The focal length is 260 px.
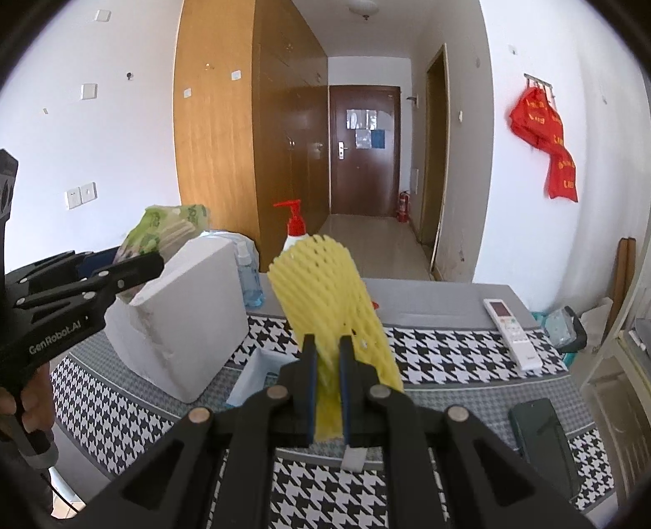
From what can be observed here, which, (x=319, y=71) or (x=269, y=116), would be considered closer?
(x=269, y=116)

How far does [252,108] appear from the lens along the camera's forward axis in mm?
1198

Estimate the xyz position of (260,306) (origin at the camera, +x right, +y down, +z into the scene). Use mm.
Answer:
(-124, 79, 471)

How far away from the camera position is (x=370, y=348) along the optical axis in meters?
0.112

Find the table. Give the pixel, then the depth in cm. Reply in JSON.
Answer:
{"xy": [431, 301], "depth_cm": 46.9}

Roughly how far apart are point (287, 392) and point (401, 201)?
3733 millimetres

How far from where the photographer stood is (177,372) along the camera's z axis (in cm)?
23.9

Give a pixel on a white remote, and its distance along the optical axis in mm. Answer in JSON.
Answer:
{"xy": [510, 326], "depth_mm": 348}

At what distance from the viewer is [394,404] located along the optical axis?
6.5 centimetres

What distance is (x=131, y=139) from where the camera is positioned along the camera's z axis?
97.7 cm

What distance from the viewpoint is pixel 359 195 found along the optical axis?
147.92 inches

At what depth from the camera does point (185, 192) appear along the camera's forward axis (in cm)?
147.7

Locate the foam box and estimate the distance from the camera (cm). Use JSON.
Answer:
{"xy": [180, 322], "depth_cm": 24.6}

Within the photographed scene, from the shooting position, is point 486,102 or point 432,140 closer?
point 486,102

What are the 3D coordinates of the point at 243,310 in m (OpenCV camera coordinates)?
(-0.128, 0.070, 0.378)

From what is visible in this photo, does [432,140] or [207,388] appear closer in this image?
[207,388]

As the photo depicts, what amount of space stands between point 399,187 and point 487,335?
3569mm

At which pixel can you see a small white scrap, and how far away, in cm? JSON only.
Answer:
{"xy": [354, 458], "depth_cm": 20.2}

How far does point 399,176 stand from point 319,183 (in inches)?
49.61

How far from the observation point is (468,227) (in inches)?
54.53

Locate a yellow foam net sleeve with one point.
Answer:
[326,285]

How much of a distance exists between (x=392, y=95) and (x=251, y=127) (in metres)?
2.798

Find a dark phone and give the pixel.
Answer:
(539,435)
